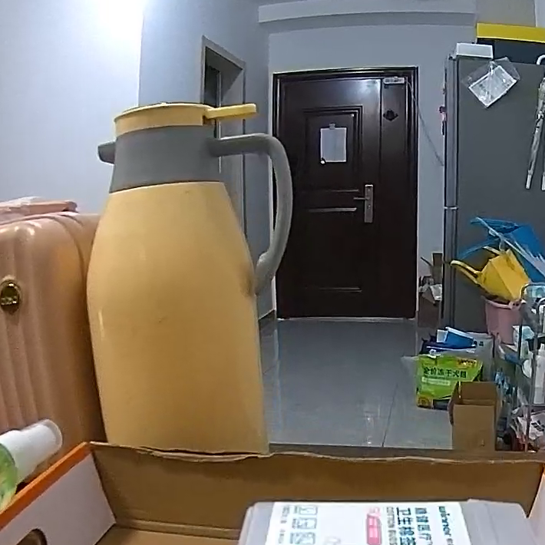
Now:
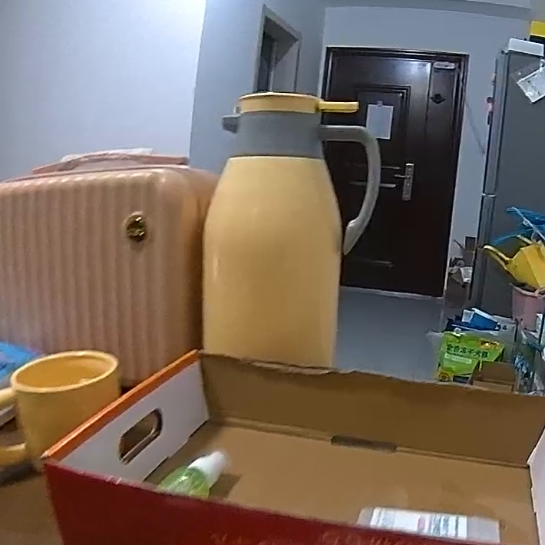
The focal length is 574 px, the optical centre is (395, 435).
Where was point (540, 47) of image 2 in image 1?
[488, 49]
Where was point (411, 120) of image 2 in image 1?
[365, 140]
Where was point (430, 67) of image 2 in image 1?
[379, 83]
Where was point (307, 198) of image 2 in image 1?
[200, 232]
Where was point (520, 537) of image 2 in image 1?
out of view
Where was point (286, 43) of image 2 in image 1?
[231, 73]
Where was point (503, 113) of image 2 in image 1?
[457, 120]
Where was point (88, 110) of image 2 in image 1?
[32, 161]
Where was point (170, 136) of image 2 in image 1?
hidden
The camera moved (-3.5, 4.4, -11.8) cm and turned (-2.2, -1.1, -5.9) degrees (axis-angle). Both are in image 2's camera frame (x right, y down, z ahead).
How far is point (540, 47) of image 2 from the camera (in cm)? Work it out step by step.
Same point in image 1: (488, 49)
Lens distortion: too large to triangulate
Depth: about 243.9 cm
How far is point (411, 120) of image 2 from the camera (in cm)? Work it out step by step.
Same point in image 1: (365, 140)
Lens distortion: too large to triangulate
Depth: about 417.6 cm
